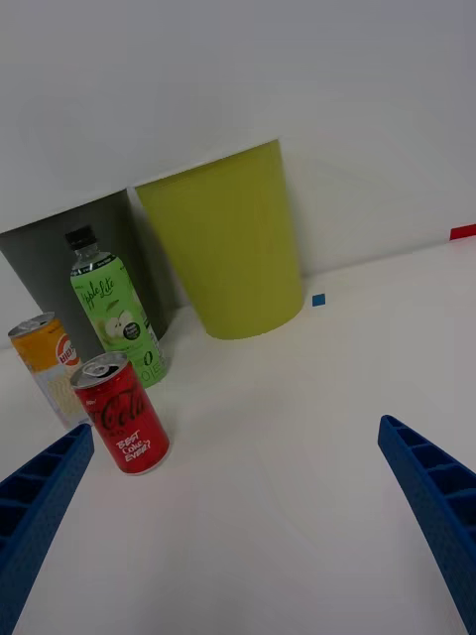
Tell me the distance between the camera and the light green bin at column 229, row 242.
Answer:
Roughly 46.6 cm.
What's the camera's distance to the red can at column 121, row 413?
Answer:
Roughly 32.4 cm.
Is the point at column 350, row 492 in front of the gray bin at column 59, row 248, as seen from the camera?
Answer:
Yes.
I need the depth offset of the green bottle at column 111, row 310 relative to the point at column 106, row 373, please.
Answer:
Roughly 12.0 cm.
